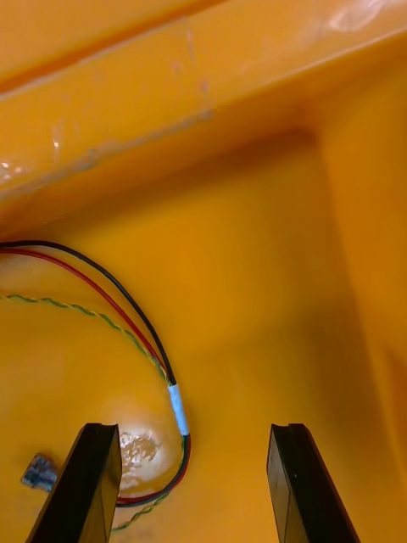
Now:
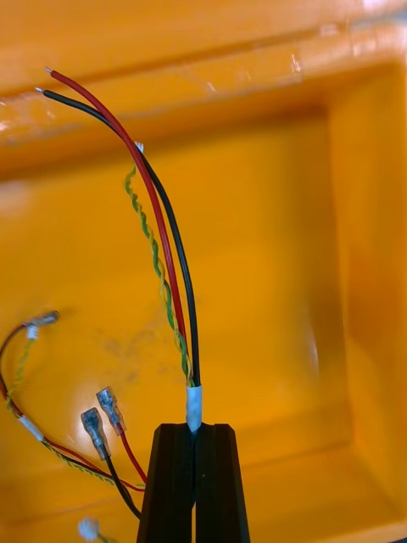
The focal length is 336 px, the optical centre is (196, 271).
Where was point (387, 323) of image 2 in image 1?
out of view
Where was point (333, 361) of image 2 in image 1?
[386, 506]
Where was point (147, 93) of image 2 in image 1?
out of view
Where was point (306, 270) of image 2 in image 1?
[320, 383]
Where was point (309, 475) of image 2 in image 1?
out of view
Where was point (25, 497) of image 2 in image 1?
out of view
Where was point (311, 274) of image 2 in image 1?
[330, 389]
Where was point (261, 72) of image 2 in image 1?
[104, 111]
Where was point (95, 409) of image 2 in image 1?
out of view
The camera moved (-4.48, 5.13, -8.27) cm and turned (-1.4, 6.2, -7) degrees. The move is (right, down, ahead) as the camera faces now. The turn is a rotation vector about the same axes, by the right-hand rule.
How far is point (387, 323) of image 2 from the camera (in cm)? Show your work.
Same point in image 1: out of view, so can't triangulate
Depth ≈ 19.9 cm
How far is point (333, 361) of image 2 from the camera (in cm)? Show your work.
Same point in image 1: (386, 506)
Lens distortion: small
Corrected for the turn = (386, 506) rotated by (1.4, -6.2, 7) degrees = (311, 501)
Disparity in y = 501 - 361 = 140 px
Pixels from centre = 501 - 271 = 230 px
Depth = (focal length * move down - pixels from centre * move ahead) / disparity = (336 * 5.13 - 230 * (-8.27)) / 140 = (1723.68 - (-1902.1)) / 140 = 3625.78 / 140 = 25.9 cm
